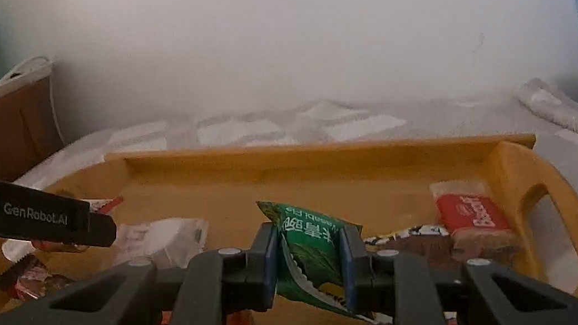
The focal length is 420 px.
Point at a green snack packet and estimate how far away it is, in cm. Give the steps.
Location: (309, 274)
Opposite edges: (304, 208), (304, 301)
Size in the image = 301 - 208 = 93 px
Real size: about 2.9 cm
Distance from the camera = focal length * real size / size in the image = 420 * 2.9 / 93 = 13.1 cm
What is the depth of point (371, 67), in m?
0.548
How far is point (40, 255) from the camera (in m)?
0.232
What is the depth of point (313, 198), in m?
0.286
